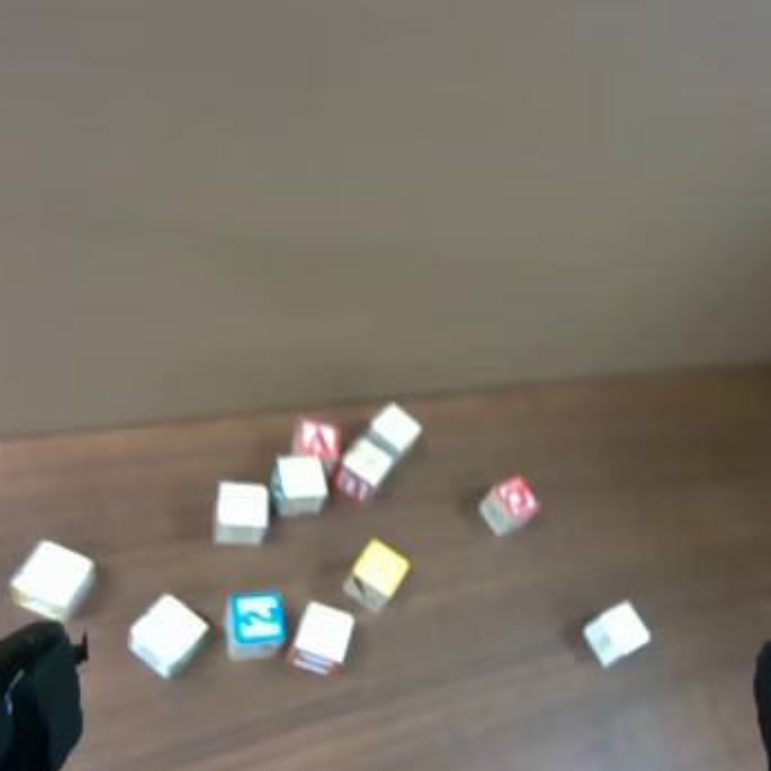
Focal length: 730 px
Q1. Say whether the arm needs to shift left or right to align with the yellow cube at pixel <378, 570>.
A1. left

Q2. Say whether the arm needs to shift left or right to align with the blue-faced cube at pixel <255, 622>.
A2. left

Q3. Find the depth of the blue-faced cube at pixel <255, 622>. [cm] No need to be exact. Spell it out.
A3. forty-three centimetres

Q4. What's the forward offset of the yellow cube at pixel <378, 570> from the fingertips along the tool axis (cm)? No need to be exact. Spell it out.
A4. thirty-one centimetres

